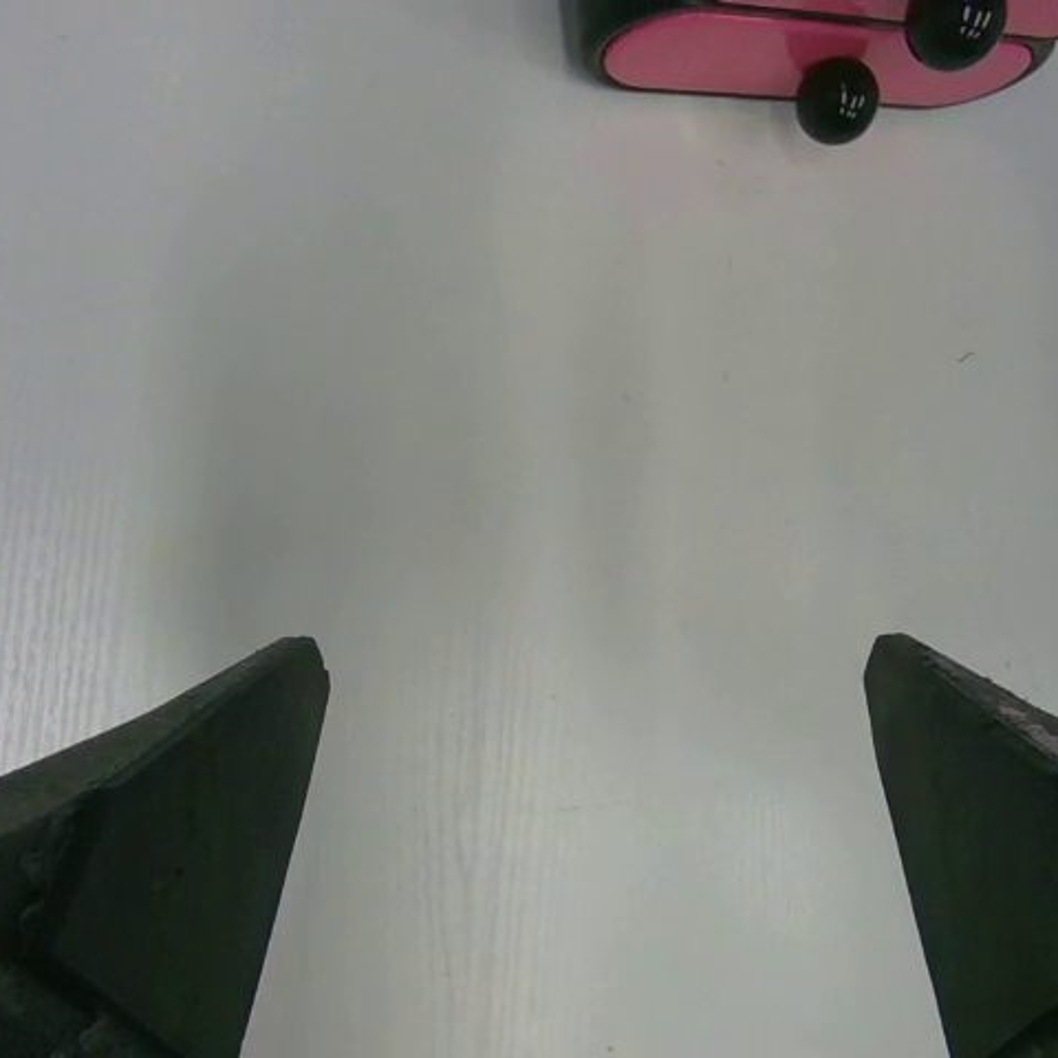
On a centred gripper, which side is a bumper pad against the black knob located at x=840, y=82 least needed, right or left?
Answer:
left
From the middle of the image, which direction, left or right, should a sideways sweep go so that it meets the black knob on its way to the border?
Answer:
right
